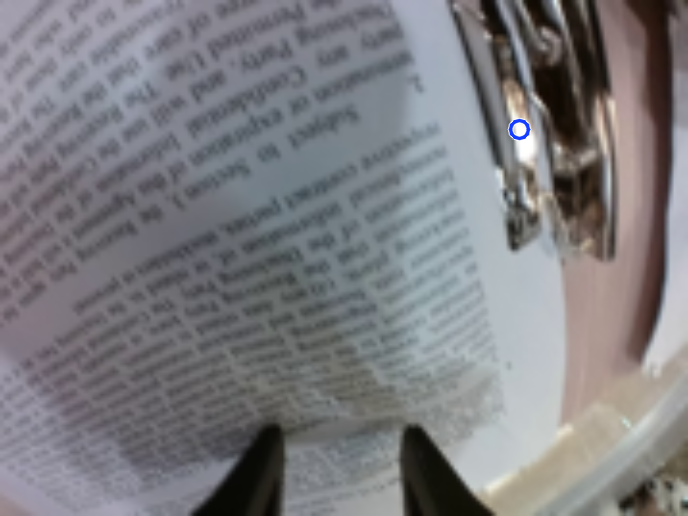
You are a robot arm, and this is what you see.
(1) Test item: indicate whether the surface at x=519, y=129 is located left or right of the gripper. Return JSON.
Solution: {"value": "right"}
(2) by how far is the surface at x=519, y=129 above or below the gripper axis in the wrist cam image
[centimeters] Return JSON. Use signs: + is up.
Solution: {"up_cm": 8.2}
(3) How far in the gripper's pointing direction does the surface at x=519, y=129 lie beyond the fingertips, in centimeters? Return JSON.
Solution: {"value_cm": 0.7}
